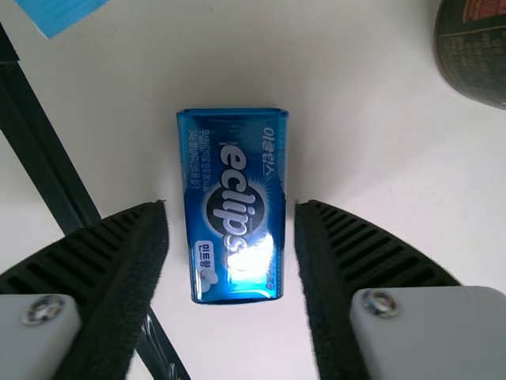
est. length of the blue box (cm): 7.7
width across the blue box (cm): 3.7
